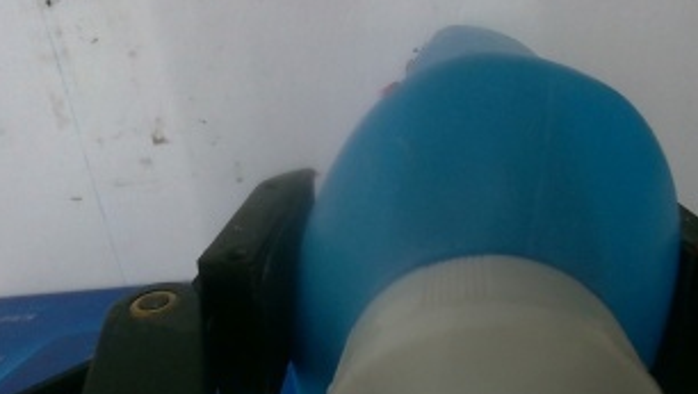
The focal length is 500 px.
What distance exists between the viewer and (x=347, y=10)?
0.662ft

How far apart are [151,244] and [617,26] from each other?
233mm

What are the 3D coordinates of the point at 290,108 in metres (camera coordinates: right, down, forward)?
(-0.025, -0.039, 0.219)

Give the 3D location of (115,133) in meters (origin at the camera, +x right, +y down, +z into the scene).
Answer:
(-0.107, -0.030, 0.238)

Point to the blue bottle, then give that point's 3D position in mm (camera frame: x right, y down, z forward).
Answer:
(500,174), at (21, -3, 66)

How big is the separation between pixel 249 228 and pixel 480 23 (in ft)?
0.490

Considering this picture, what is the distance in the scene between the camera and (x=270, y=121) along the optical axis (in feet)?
0.731

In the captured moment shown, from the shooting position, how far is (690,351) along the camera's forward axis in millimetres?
72

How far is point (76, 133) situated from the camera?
0.794ft

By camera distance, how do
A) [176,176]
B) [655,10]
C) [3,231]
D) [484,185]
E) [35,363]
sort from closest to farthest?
[484,185], [655,10], [35,363], [176,176], [3,231]

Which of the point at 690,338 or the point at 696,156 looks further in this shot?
the point at 696,156

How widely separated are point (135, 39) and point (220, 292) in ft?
0.599

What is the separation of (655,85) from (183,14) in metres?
0.199

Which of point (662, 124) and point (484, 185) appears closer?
point (484, 185)

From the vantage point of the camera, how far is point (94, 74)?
231 mm

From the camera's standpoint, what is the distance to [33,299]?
0.883 feet

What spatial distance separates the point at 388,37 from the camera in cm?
20.2

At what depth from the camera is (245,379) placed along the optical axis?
79 mm
